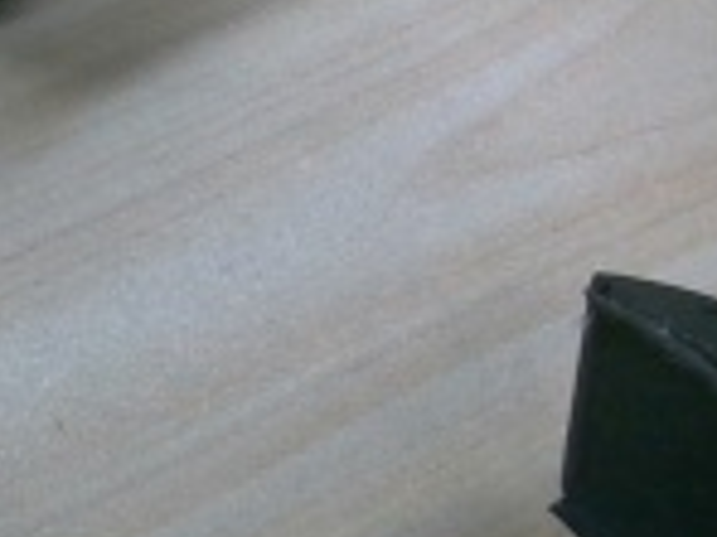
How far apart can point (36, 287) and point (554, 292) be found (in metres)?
0.062

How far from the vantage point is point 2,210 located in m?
0.124

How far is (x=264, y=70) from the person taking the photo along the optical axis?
142 mm

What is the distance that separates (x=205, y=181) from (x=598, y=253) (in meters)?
0.049

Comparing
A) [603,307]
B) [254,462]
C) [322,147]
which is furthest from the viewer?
[322,147]

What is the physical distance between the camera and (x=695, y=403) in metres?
0.081

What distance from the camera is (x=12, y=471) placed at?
0.362 feet

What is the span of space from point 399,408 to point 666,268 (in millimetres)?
39

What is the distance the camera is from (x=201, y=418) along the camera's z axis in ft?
0.388

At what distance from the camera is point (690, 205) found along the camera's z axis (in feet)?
0.480

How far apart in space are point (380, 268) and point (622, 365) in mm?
48

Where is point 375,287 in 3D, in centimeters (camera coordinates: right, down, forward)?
(0.1, 0.2, 13.1)

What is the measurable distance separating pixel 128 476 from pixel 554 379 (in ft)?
0.166

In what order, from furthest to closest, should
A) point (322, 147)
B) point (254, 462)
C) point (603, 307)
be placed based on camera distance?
point (322, 147)
point (254, 462)
point (603, 307)

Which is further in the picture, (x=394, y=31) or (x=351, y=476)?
(x=394, y=31)

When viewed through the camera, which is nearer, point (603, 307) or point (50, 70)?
point (603, 307)

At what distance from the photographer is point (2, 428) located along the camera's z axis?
112 mm

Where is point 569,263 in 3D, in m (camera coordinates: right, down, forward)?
(0.024, -0.001, 0.138)

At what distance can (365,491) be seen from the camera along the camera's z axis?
0.391 feet

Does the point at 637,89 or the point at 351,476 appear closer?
the point at 351,476

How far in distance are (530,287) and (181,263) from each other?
0.138 feet

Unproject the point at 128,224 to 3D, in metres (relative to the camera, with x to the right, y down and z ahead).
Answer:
(-0.028, -0.005, 0.127)

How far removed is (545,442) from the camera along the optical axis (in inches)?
4.98
